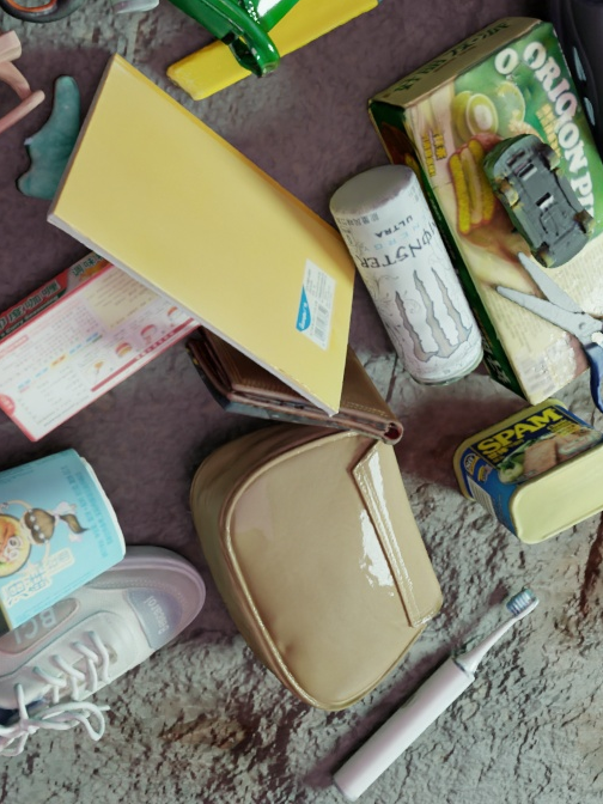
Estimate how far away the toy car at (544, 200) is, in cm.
68.4
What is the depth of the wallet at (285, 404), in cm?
70.3
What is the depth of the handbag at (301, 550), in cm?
76.0
